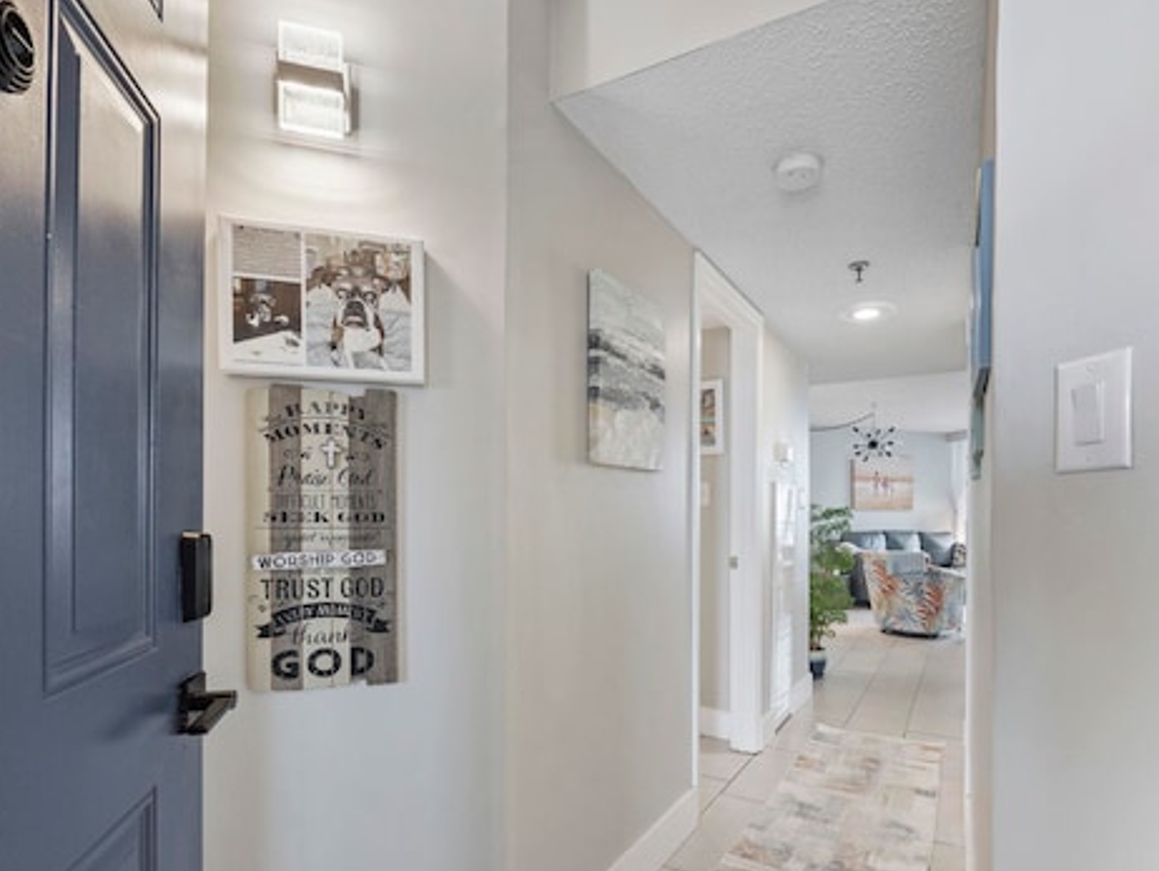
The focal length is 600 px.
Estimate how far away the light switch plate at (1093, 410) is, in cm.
66.3
